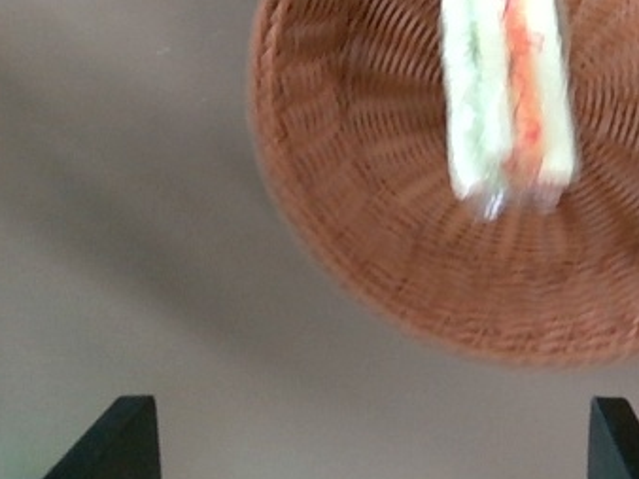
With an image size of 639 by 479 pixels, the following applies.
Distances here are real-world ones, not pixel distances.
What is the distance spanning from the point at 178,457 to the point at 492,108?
15.79 inches

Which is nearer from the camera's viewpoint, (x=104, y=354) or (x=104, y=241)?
(x=104, y=241)

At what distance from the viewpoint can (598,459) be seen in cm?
13.5

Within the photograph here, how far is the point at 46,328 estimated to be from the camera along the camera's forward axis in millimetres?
566

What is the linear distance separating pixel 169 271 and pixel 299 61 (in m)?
0.193

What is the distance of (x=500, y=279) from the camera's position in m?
0.426

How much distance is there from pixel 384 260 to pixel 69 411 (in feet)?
0.989

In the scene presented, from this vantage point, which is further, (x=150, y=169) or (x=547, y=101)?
(x=150, y=169)

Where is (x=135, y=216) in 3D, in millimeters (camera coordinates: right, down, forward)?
(-118, -16, 504)

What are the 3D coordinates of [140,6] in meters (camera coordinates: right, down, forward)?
(-0.103, -0.137, 0.439)

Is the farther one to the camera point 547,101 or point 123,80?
point 123,80

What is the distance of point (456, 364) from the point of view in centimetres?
48.7

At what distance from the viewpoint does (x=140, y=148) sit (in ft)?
1.576

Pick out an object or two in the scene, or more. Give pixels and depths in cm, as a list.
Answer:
- sandwich (505, 50): 30.1 cm

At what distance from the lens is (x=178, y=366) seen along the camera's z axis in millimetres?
549

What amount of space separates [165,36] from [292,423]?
0.916 feet

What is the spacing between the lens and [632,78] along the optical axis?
36.3 cm

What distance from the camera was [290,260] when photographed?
48.6 cm
